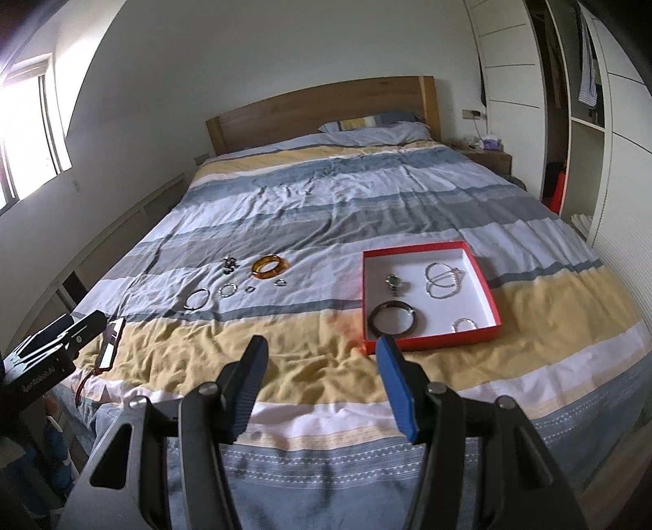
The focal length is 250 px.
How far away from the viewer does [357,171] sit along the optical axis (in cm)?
103.7

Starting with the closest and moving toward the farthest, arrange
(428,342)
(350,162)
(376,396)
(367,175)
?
(376,396) → (428,342) → (367,175) → (350,162)

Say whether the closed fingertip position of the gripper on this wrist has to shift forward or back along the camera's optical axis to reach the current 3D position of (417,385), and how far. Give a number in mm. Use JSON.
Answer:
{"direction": "back", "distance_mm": 52}

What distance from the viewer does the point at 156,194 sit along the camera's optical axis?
1.672m

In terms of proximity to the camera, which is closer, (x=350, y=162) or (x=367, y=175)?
(x=367, y=175)

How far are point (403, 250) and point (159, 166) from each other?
2167 mm

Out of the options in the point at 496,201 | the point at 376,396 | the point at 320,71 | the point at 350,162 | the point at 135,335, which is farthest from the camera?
the point at 320,71

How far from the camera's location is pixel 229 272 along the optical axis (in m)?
0.575

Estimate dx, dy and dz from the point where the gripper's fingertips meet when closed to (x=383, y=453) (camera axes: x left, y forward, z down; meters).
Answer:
(-0.064, 0.083, 0.156)

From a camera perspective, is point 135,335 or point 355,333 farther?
point 135,335

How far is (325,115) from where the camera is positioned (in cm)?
161.1

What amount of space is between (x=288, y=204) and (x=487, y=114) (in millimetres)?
1942

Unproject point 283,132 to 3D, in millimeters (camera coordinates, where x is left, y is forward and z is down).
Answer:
(309, 1707, -1105)

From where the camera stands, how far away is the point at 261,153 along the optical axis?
1.514 metres

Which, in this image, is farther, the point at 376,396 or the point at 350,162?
the point at 350,162

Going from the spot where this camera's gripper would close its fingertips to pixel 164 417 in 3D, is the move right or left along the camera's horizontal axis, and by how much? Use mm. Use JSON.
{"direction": "left", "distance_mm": 51}

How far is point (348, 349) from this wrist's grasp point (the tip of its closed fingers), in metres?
0.237

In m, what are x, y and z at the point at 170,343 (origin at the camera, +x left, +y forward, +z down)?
(0.305, 0.419, 0.137)

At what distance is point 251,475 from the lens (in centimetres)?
21.7

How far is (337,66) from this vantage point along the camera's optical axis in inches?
54.72

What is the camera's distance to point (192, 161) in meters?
1.918

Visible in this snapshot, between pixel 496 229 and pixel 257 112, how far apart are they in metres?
1.873

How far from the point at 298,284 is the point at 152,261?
591 mm

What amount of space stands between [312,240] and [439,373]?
1.428ft

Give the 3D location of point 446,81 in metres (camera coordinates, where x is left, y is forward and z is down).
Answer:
(-0.968, 1.344, -1.512)

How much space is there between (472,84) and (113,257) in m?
2.985

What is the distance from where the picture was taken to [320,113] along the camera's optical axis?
1.605m
